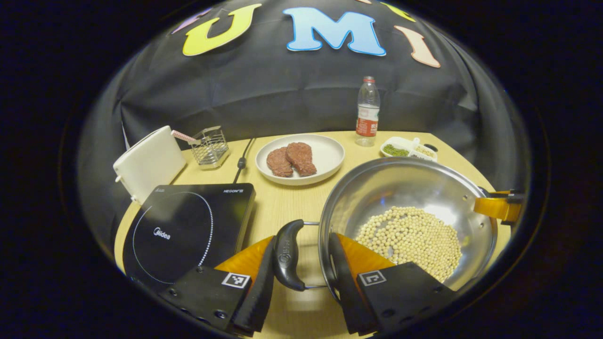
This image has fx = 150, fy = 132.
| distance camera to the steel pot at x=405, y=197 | 8.4 inches |
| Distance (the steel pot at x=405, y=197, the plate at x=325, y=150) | 9.5 inches |
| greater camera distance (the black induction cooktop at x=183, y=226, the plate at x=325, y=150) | The plate |
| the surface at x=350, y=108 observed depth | 18.0 inches |
